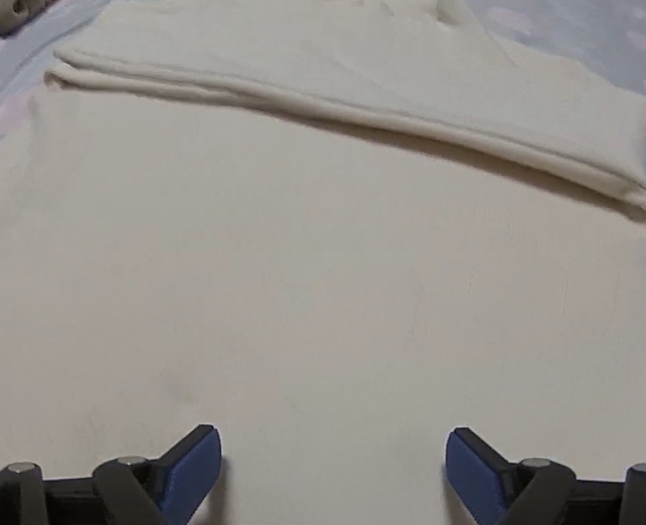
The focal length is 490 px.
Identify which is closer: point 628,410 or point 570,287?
point 628,410

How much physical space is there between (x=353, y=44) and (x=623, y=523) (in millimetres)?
357

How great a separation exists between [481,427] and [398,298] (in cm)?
6.4

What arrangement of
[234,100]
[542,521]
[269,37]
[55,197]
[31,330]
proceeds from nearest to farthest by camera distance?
[542,521] < [31,330] < [55,197] < [234,100] < [269,37]

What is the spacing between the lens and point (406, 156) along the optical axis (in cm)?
26.7

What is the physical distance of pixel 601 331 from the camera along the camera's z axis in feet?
0.648

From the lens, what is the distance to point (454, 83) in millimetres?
319

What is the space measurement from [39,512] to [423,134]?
0.250 metres

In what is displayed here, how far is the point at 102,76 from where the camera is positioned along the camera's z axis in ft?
1.016

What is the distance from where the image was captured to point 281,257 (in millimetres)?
220

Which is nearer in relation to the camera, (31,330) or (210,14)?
(31,330)

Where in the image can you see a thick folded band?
(357,105)

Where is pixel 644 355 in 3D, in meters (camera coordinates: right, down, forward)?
(0.144, 0.039, 0.188)

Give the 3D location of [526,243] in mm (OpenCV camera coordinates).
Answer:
(98, -11, 230)

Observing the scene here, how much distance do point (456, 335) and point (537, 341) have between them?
0.035m

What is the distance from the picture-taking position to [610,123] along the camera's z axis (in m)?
0.279

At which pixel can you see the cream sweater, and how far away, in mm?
(317,267), 217 mm

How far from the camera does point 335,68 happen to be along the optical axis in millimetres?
313

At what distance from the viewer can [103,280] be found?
0.211 m
